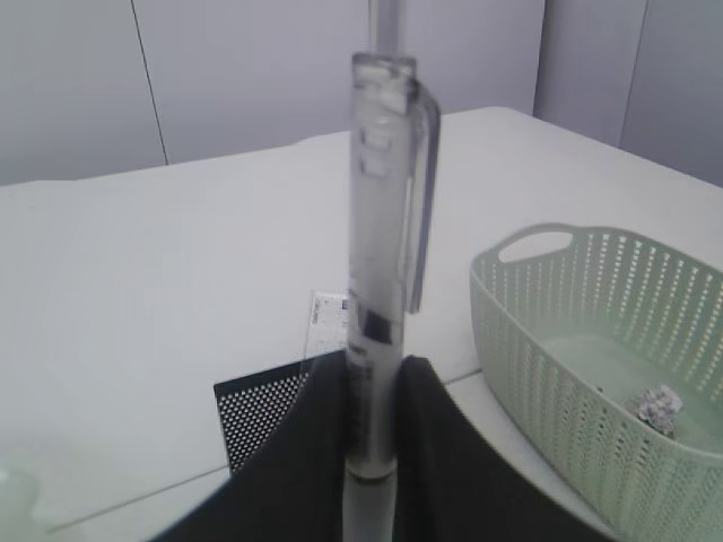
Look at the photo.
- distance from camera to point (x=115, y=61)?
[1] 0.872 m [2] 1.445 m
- 1
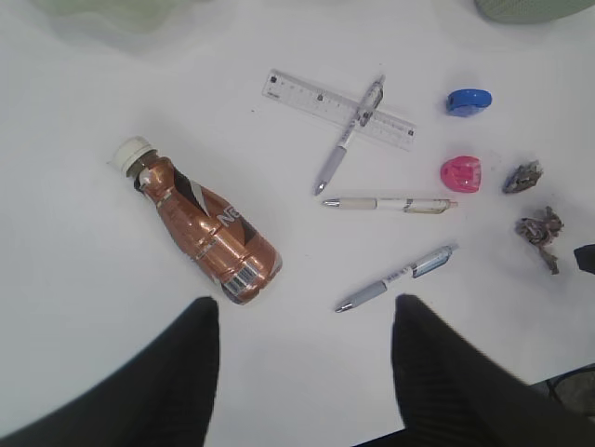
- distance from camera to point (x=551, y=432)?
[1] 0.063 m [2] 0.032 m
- 1
